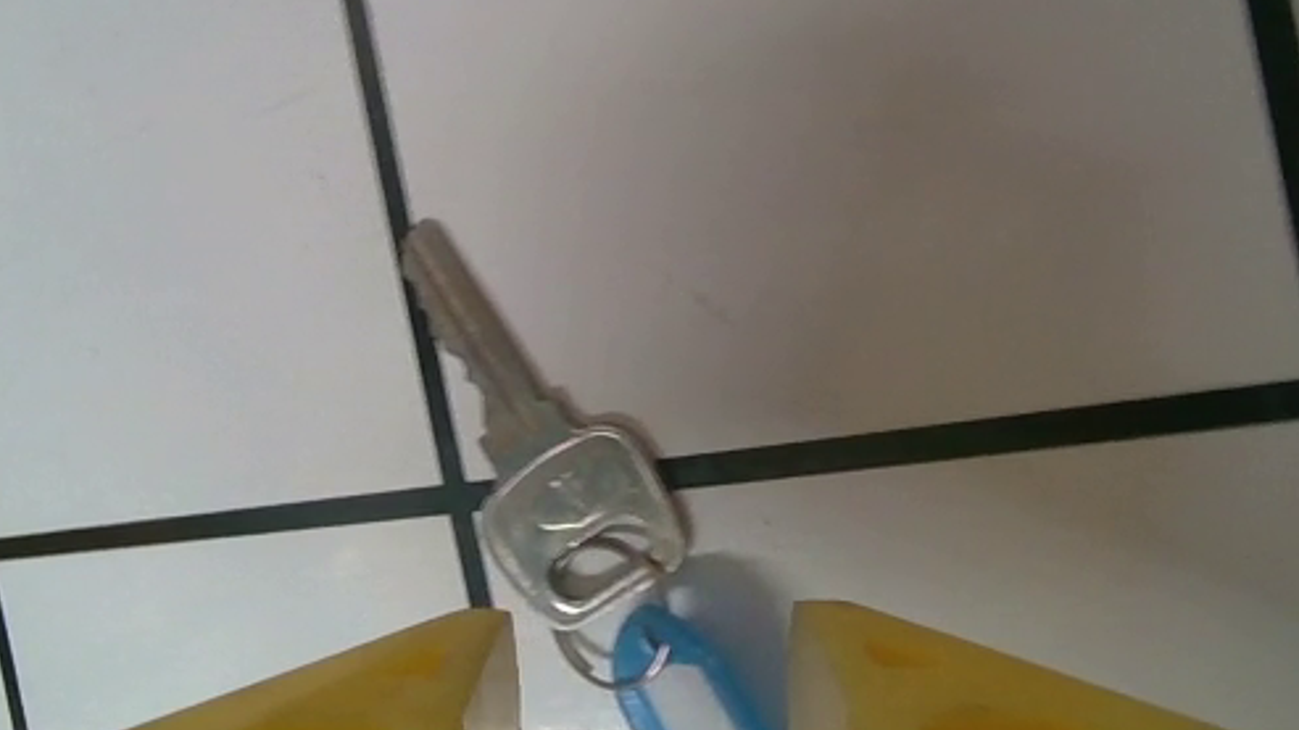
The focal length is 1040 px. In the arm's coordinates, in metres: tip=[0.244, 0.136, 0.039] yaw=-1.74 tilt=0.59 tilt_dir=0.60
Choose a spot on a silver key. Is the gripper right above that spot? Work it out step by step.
Silver key: pixel (580, 488)
Spot straight below the gripper: (757, 559)
Gap right in the picture ~ -0.021 m
Gap up in the picture ~ 0.006 m
Picture right, in the arm's axes = (cos(yaw), sin(yaw)) = (cos(-1.74), sin(-1.74)) = (-0.168, -0.986)
Picture up, in the arm's axes = (-sin(yaw), cos(yaw)) = (0.986, -0.168)
Move = gap right * picture right + gap up * picture up = -0.021 * (-0.168, -0.986) + 0.006 * (0.986, -0.168) = (0.009, 0.020) m
New position = tip + move = (0.244, 0.136) + (0.009, 0.020) = (0.253, 0.156) m
Distance to move = sqrt(0.009**2 + 0.020**2) = 0.022 m
Lined up (within 0.02 m)? 0.022 >= 0.02, so no
